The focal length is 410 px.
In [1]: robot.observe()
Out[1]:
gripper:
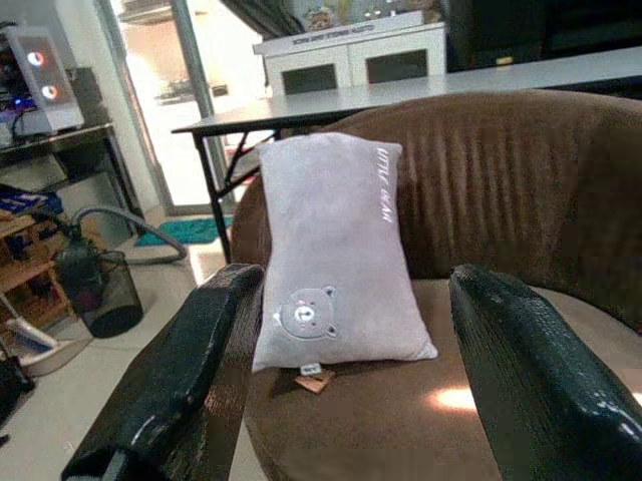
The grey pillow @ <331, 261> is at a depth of 60.1 centimeters.
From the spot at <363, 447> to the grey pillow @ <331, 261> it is 25.1 centimeters.
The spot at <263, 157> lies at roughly 72.8 centimeters from the camera.
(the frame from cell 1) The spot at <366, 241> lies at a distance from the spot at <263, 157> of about 25.2 centimeters.
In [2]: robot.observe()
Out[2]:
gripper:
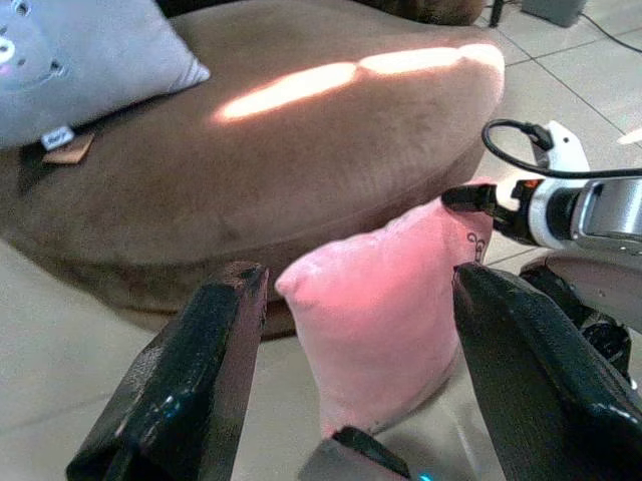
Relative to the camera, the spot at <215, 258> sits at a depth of 45.2 centimeters.
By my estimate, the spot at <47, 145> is 44.5 centimeters from the camera.
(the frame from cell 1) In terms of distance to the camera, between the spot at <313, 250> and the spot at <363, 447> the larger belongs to the spot at <313, 250>.
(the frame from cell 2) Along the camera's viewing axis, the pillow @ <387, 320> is 42.7 centimeters out.
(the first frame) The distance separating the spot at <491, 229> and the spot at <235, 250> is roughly 49.4 centimeters.
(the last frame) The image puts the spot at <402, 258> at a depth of 42.8 centimeters.
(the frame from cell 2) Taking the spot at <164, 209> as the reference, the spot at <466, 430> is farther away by 20.1 centimeters.
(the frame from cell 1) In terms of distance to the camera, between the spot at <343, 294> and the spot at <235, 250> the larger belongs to the spot at <235, 250>.
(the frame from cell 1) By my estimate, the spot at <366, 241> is 62.3 centimeters from the camera.
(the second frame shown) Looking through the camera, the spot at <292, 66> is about 53.0 centimeters away.
